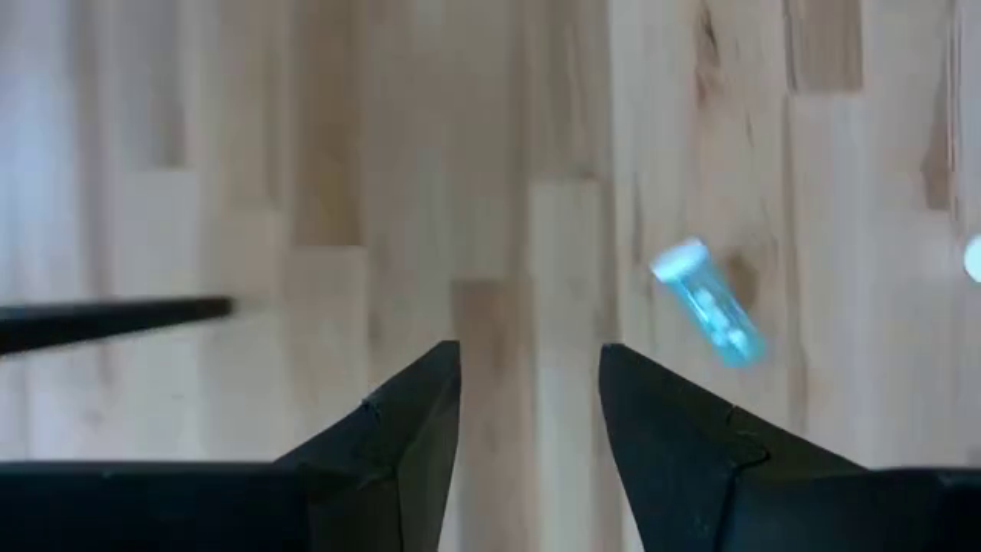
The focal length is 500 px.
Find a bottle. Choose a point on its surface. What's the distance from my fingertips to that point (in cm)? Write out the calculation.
Where the fingertips would meet: at (540, 367), depth ≈ 11.0 cm
Bottle: at (682, 267), depth ≈ 25.6 cm
Ahead = object depth − fingertip depth = 25.6 − 11.0 = 14.6 cm
Right of the fingertips ≈ 8.7 cm
Down from the fingertips ≈ -2.6 cm
Distance = √(ahead² + right² + down²) = √(14.6² + 8.7² + (-2.6)²) = 17.2 cm
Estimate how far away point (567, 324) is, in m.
0.26
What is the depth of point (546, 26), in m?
0.26
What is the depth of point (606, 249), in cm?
25.7
